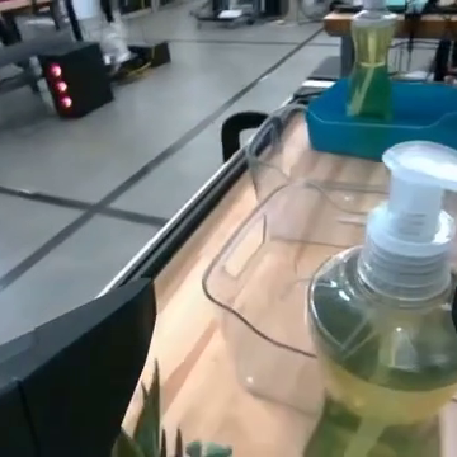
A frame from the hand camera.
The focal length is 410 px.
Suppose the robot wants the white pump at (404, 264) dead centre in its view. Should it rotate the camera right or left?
Right.
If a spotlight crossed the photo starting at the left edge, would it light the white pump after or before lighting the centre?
After.
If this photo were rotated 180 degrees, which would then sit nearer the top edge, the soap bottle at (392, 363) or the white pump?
The soap bottle.
